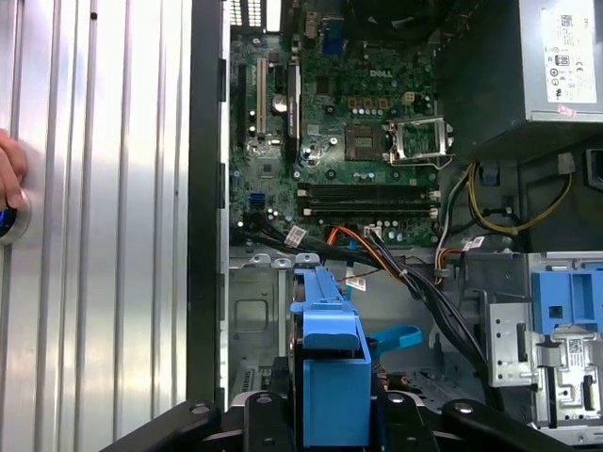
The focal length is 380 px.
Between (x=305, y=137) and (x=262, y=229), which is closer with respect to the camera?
(x=262, y=229)

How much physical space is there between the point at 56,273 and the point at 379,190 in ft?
1.205

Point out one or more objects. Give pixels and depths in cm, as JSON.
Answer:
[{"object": "rail", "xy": [330, 372], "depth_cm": 11.4}, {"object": "motherboard", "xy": [363, 132], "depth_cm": 42.7}]

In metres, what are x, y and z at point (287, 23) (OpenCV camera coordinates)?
(-0.012, -0.224, 0.402)

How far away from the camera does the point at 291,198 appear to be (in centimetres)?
41.5

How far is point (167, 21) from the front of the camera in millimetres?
439

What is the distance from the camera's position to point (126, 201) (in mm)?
418

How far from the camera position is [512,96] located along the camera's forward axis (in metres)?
0.310

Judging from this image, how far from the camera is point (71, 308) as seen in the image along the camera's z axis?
404 millimetres

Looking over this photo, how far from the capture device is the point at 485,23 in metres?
0.345

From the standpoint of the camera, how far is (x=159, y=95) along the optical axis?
16.98 inches

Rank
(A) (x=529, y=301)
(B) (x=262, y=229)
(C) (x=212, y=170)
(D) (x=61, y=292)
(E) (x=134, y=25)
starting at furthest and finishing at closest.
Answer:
(E) (x=134, y=25), (D) (x=61, y=292), (B) (x=262, y=229), (A) (x=529, y=301), (C) (x=212, y=170)

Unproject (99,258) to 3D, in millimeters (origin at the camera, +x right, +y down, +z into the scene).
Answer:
(-221, 31, 411)

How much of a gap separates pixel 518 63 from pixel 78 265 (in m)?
0.469

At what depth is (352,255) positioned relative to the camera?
0.358 m

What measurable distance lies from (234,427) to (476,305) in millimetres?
394

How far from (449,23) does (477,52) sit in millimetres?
47
